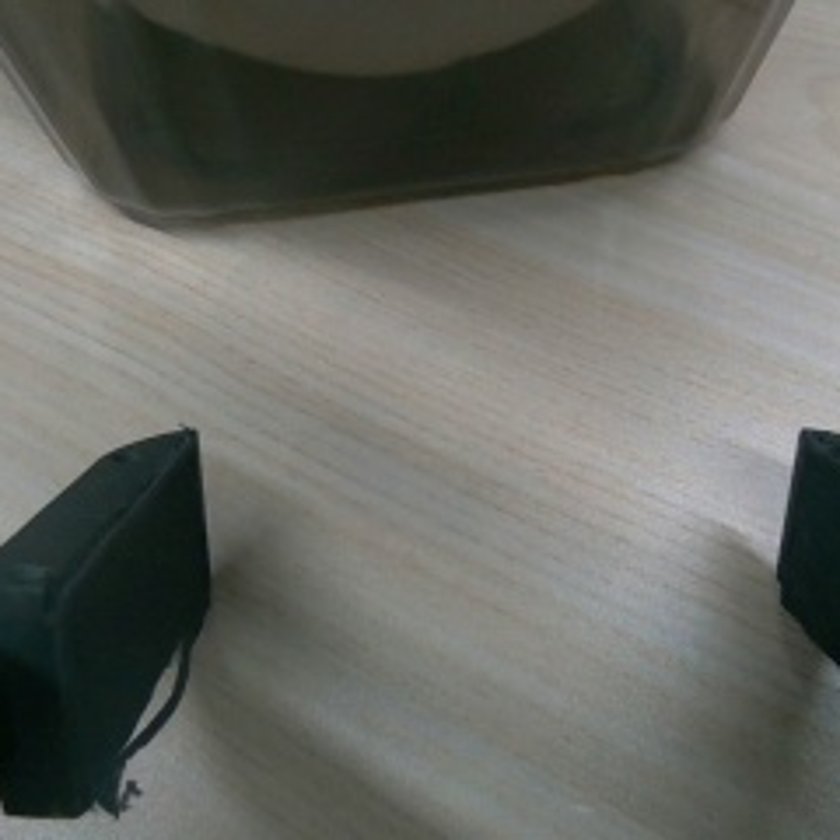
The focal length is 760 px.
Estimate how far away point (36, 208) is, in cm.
13.9
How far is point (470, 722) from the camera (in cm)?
9.5
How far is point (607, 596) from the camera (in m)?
0.102
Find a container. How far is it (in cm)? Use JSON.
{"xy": [229, 106], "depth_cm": 11.1}
